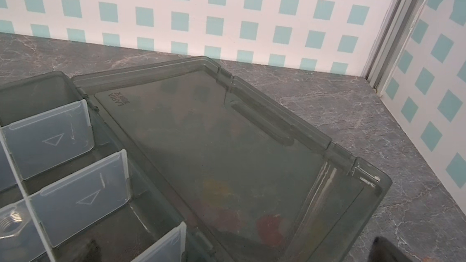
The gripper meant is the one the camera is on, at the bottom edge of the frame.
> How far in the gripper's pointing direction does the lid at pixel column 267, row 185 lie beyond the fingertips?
around 0.144 m
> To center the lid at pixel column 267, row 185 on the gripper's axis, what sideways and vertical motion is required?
0.034 m to the right, 0.103 m down
